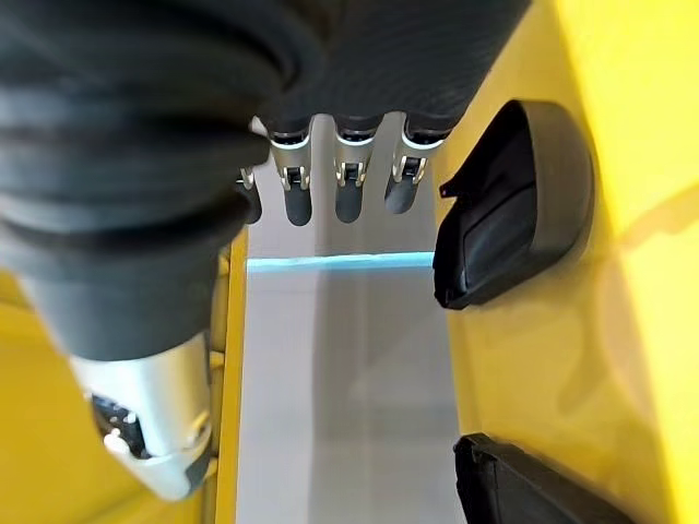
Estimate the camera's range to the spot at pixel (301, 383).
about 0.758 m

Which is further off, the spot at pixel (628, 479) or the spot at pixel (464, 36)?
the spot at pixel (628, 479)

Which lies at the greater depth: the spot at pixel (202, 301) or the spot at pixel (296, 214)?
the spot at pixel (296, 214)

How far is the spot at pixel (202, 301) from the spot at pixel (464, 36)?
about 0.075 m

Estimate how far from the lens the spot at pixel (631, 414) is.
about 0.196 m

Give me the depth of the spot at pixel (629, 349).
about 0.196 m

